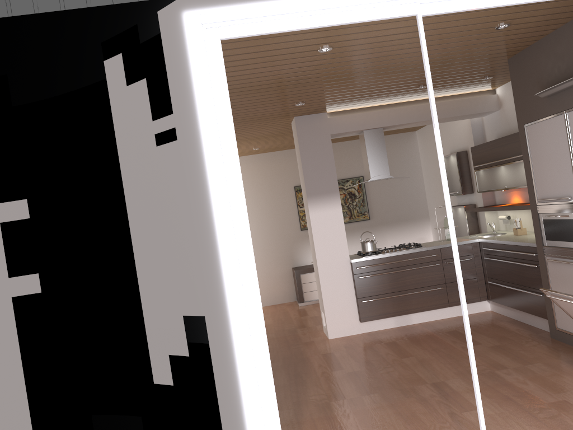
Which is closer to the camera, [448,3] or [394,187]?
[448,3]

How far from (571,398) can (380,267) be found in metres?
2.72

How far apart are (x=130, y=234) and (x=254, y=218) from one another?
21.1 ft

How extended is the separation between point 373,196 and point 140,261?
7002 millimetres

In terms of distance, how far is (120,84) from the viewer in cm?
241

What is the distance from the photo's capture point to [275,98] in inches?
191

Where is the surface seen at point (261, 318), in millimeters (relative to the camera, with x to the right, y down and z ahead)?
(-127, 517, 2485)

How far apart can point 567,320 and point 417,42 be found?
9.25 ft

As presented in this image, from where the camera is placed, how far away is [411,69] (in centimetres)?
457

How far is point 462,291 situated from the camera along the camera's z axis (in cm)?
257

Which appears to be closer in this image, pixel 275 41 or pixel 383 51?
pixel 275 41

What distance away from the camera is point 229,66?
3664 mm

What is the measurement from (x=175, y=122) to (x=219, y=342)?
1101 mm

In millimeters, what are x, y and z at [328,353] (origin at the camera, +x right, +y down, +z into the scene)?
(454, 1502, 5402)

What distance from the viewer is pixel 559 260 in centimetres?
446

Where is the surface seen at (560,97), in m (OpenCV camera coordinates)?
(2.26, -0.97, 4.09)

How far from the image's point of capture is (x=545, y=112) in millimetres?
4317

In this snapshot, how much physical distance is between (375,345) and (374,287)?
0.75 metres

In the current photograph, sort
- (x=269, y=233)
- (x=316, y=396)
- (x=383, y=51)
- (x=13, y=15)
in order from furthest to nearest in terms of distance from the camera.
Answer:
(x=269, y=233) > (x=316, y=396) > (x=383, y=51) > (x=13, y=15)

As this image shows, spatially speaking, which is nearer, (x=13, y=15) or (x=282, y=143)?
(x=13, y=15)

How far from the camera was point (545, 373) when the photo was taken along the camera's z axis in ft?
12.9

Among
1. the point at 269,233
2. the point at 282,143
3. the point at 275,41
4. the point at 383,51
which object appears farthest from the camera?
the point at 269,233

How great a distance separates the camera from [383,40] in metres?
3.59
